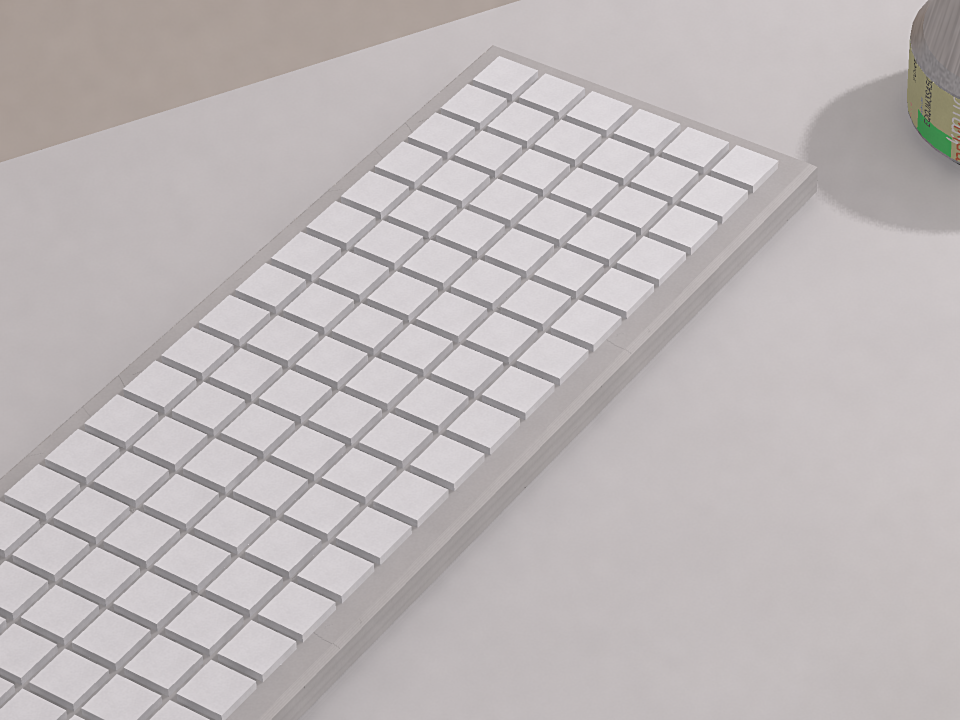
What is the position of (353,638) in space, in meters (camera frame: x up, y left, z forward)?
(-0.080, 0.036, 1.083)

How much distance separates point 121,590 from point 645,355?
19.1cm

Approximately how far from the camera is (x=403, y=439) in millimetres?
1139

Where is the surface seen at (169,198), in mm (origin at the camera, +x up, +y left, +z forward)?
(54, 104, 1261)

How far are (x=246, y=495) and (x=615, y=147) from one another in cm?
20.2

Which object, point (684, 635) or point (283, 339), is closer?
point (684, 635)

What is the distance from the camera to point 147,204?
125.9 centimetres

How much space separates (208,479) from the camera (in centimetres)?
112.8

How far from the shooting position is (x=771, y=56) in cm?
131.2

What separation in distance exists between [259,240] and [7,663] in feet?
0.725

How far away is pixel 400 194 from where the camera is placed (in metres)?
1.231

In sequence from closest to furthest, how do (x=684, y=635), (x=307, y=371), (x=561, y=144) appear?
(x=684, y=635) < (x=307, y=371) < (x=561, y=144)

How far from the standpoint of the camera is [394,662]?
109.1cm

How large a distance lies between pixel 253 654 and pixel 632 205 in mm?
232

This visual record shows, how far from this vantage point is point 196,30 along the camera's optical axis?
2.966 m

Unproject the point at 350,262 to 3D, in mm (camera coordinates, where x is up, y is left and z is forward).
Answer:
(31, 41, 1205)

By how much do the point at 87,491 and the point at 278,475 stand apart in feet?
0.188

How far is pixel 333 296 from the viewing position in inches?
46.94

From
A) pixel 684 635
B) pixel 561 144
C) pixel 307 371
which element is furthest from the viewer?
pixel 561 144

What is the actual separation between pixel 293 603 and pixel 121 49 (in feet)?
6.242

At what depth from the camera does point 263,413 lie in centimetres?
115.0

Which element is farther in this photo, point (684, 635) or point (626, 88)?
point (626, 88)
